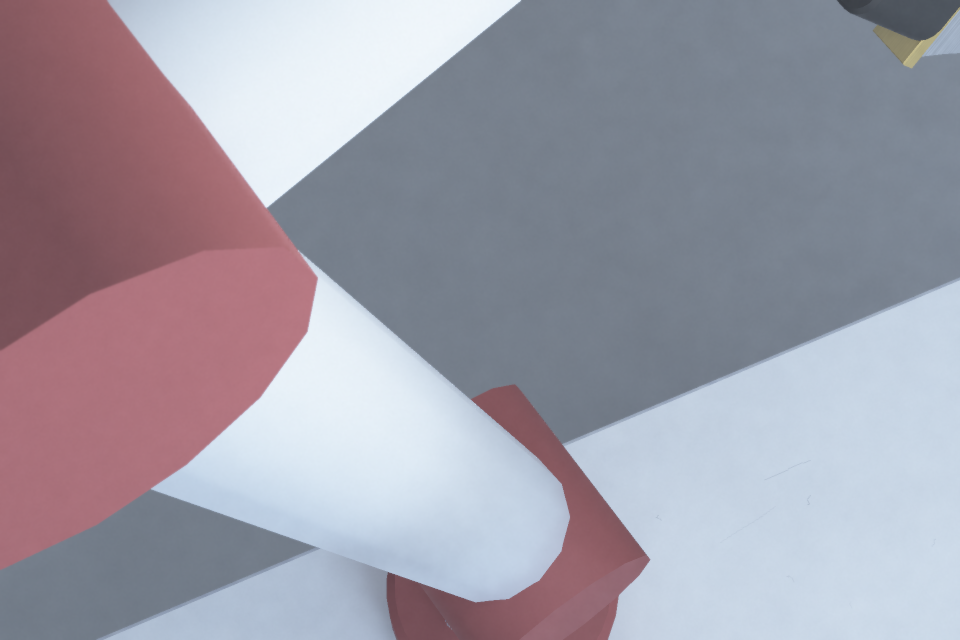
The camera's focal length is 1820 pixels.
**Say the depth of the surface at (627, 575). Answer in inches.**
Maybe 29.3 inches.

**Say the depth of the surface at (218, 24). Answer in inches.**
Maybe 12.2 inches.

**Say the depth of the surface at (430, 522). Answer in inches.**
Maybe 20.6 inches.

